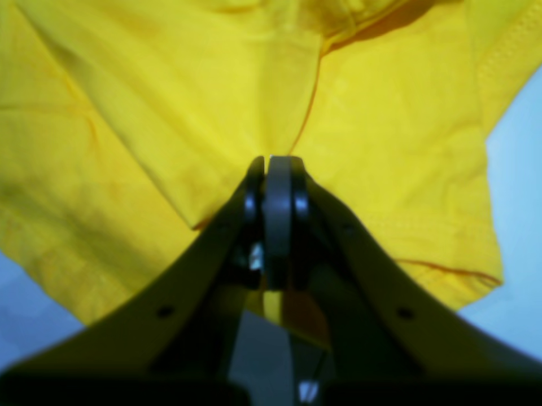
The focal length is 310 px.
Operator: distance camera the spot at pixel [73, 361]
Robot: It's about 48 millimetres away.
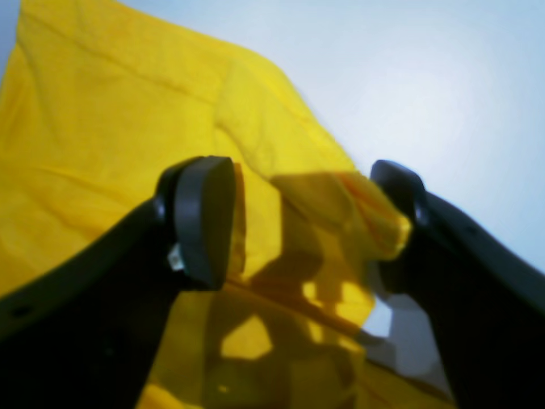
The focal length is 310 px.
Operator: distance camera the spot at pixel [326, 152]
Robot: It's about 114 millimetres away.
